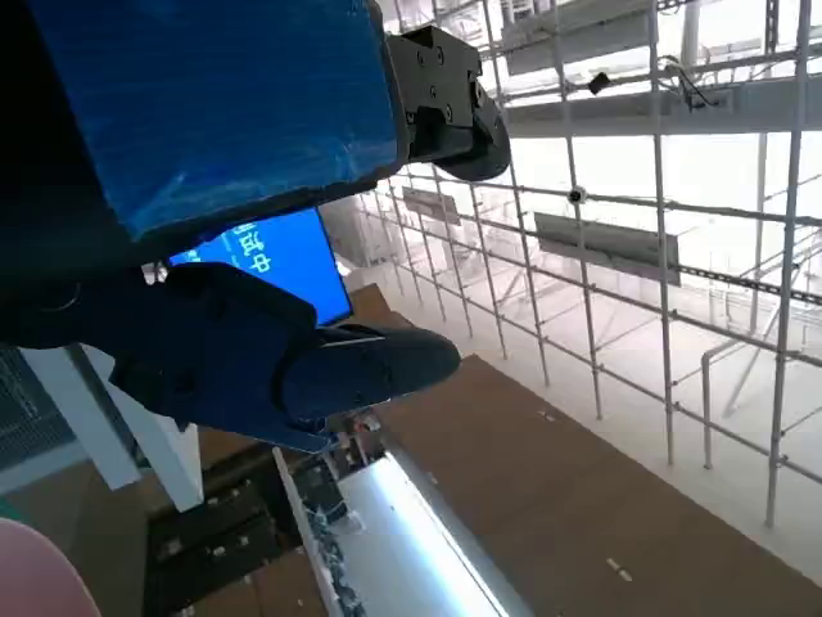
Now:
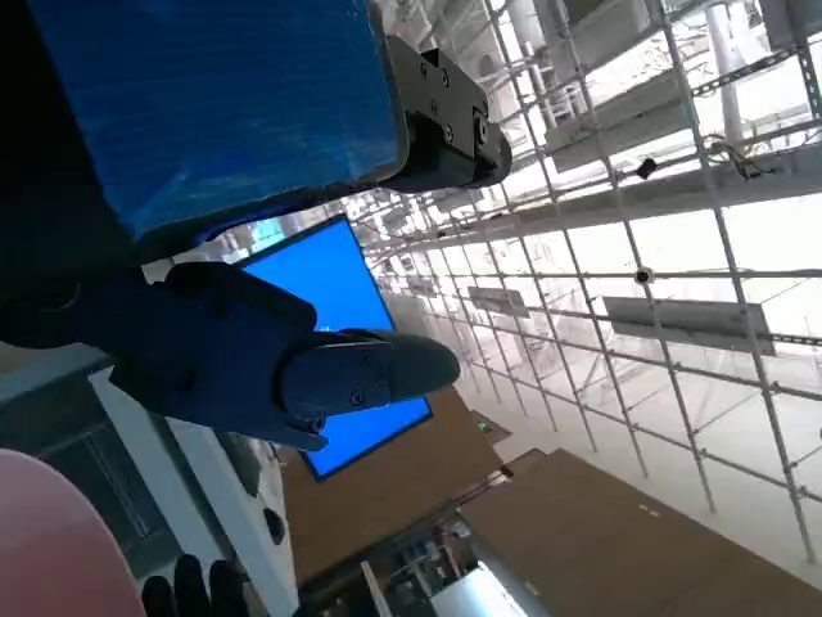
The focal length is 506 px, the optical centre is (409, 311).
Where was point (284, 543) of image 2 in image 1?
[190, 430]
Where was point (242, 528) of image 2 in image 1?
[141, 417]
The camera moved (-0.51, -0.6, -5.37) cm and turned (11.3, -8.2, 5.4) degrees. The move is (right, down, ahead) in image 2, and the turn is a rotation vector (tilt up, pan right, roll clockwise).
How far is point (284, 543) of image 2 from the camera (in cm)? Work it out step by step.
Match in image 1: (190, 430)
Lens distortion: small
Without the rotation = (190, 430) rotated by (-11.3, 8.2, -5.4) degrees = (276, 551)
Shift in x = 276 - 284 = -8 px, too small to triangulate
Depth by eye ~ 122.1 cm
